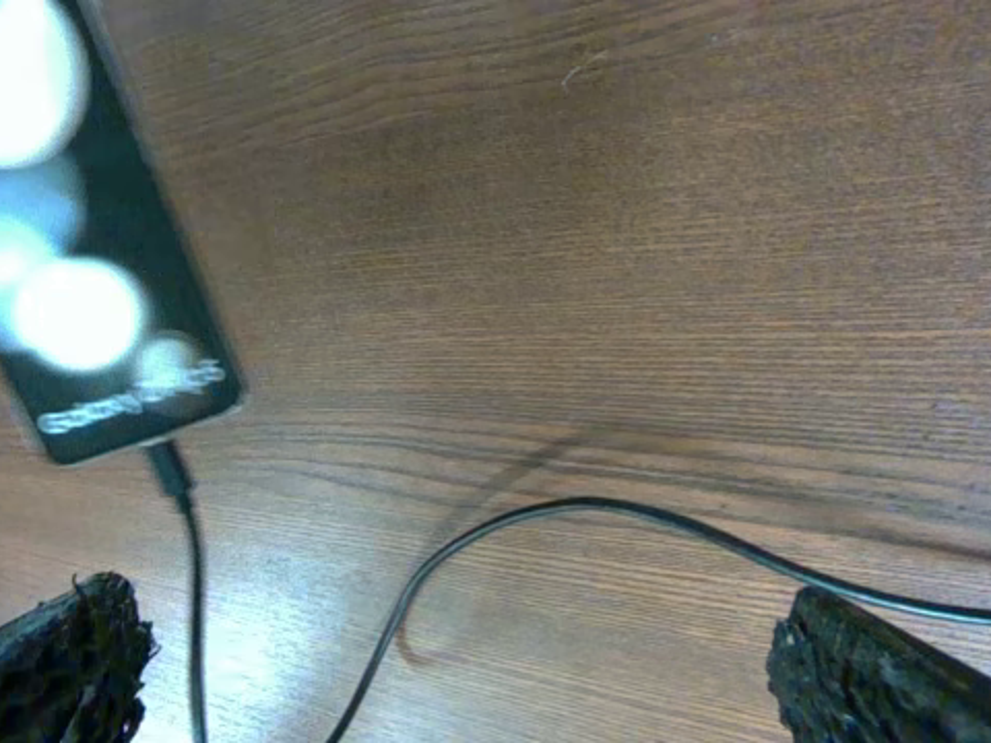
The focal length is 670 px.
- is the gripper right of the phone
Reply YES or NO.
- YES
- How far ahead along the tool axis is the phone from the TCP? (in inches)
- 4.8 in
